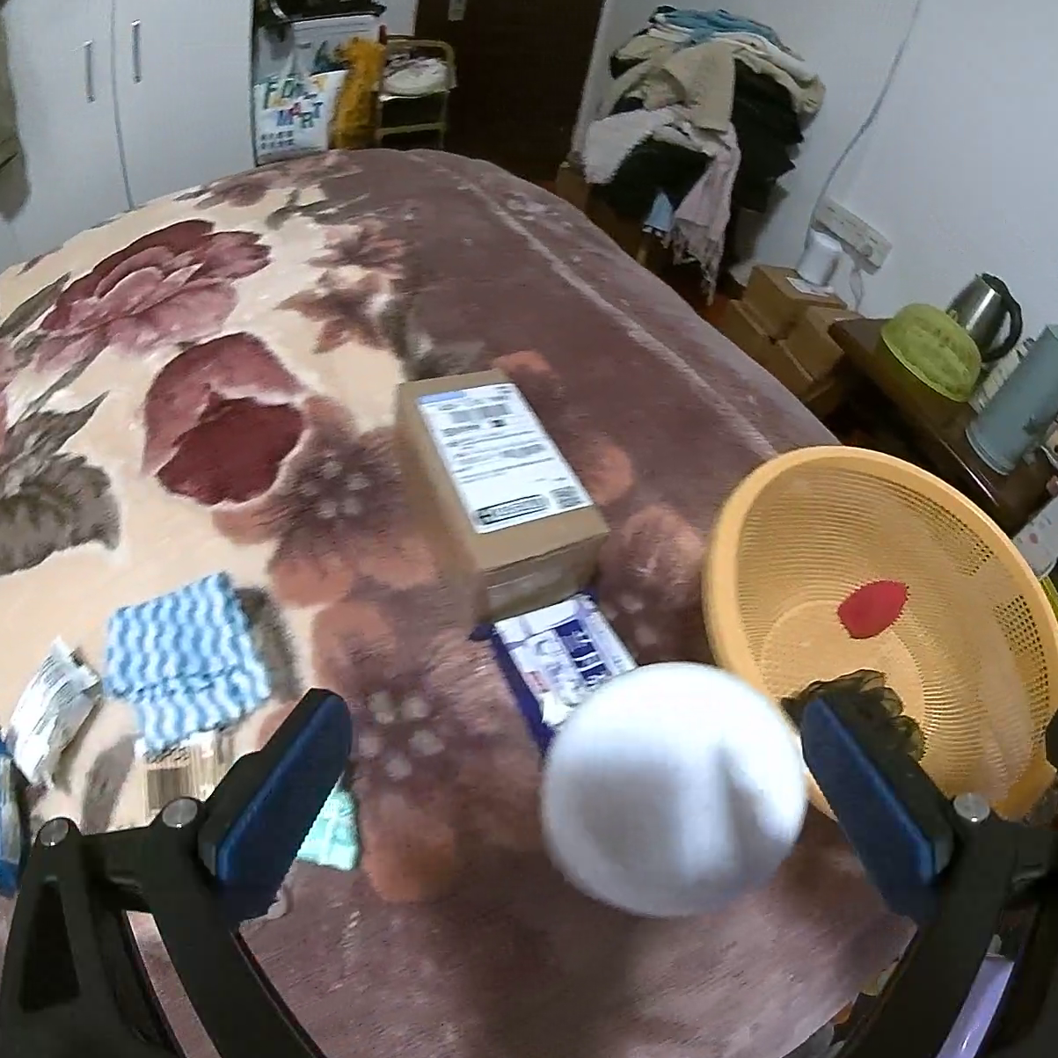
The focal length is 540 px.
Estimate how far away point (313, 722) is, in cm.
9.2
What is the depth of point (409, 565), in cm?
37.0
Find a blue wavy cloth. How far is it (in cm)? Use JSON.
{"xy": [185, 660], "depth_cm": 26.5}
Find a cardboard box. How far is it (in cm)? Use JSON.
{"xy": [497, 476], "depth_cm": 33.6}
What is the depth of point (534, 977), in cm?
22.0
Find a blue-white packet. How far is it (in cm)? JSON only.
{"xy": [563, 656], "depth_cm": 33.0}
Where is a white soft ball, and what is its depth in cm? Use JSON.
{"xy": [673, 788], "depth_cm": 17.5}
